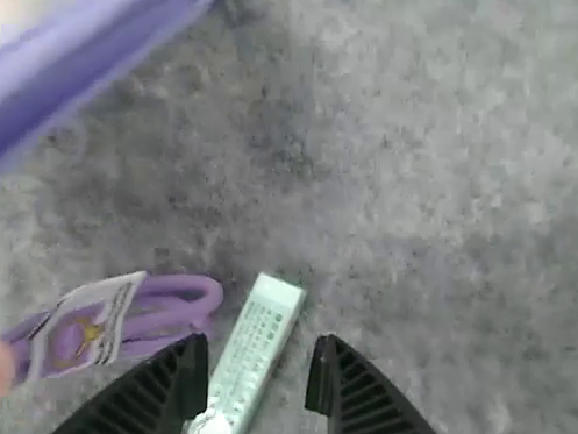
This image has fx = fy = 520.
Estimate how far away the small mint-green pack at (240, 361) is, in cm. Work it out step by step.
Physical size ≈ 1.7 cm
Opposite edges: (223, 353), (270, 374)
Size in the image = √((270 - 223)² + (374 - 353)²) = 51 px
Depth = focal length × physical size / size in the image = 520 × 1.7 / 51 = 17.3 cm
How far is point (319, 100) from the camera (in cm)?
19.2
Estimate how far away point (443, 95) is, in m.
0.183
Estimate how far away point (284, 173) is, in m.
0.192
